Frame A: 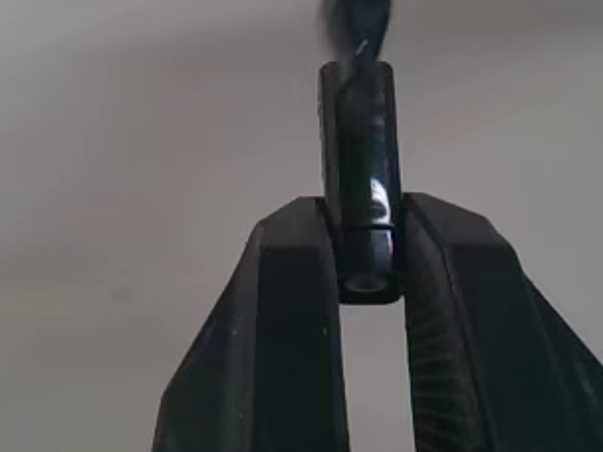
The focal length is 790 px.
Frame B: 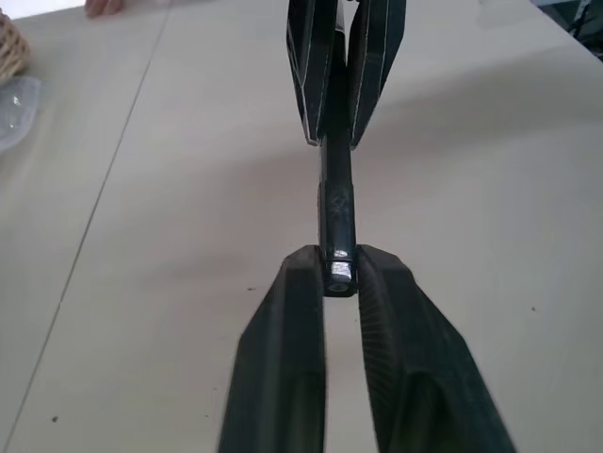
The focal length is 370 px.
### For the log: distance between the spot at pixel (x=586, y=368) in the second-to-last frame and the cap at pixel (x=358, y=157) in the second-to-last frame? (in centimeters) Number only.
4.3

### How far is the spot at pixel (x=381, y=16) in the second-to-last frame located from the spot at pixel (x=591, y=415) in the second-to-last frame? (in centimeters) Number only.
6.5

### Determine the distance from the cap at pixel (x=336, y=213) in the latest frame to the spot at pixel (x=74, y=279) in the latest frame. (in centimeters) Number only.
20.6

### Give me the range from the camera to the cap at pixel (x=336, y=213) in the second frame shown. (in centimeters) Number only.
10.4

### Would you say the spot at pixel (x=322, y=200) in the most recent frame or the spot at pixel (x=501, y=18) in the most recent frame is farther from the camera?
spot at pixel (x=501, y=18) in the most recent frame

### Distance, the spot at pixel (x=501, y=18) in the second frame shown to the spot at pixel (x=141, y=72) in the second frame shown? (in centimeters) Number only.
36.5

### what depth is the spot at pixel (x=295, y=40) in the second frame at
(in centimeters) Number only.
11.1

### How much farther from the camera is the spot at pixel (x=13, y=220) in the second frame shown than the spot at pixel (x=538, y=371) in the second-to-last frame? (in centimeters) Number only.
21.1

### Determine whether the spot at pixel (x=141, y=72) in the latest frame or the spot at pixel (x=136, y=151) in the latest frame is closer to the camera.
spot at pixel (x=136, y=151) in the latest frame

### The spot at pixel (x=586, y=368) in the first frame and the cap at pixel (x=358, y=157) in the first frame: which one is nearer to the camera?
spot at pixel (x=586, y=368) in the first frame

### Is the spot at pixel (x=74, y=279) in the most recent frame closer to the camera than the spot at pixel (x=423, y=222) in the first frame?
no

